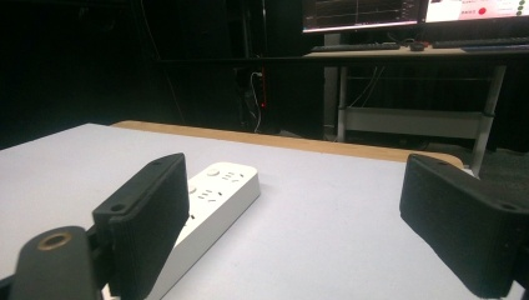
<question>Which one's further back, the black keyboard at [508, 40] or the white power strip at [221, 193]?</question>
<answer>The black keyboard is the more distant one.</answer>
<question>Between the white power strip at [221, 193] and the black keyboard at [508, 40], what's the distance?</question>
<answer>Best guess: 1431mm.</answer>
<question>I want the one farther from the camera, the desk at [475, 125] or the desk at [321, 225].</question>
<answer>I think the desk at [475, 125].</answer>
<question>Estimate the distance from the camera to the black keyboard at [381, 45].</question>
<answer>Around 1339mm.</answer>
